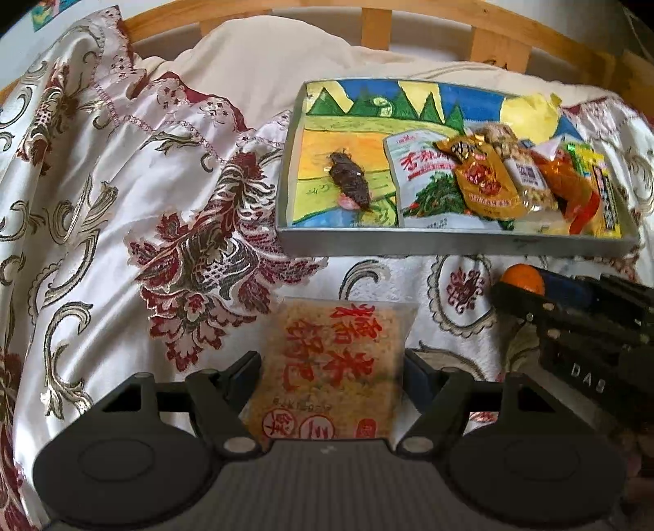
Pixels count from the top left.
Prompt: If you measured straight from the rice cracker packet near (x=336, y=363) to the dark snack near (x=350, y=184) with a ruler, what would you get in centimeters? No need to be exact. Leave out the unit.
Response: 17

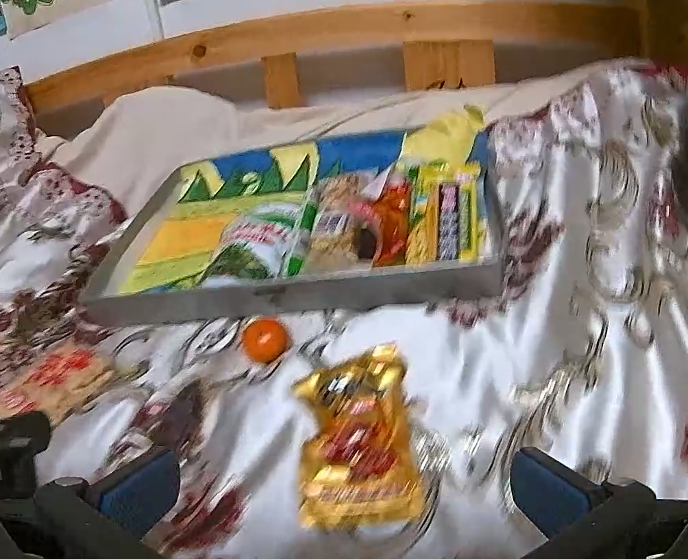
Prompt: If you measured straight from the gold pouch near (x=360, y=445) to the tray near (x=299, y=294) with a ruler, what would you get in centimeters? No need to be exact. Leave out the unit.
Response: 14

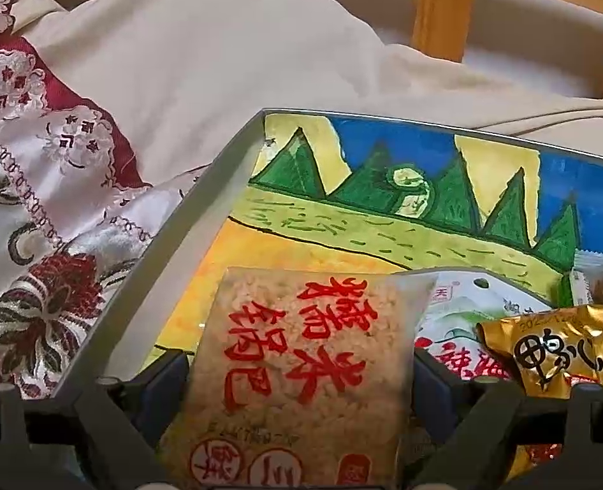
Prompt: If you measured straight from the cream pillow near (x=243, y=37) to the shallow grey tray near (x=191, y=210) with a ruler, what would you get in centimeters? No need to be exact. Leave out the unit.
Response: 16

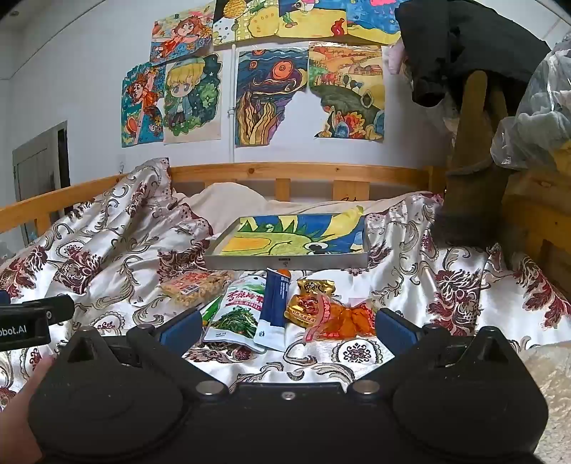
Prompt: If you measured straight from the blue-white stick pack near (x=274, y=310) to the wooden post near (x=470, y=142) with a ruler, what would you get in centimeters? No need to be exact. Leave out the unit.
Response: 47

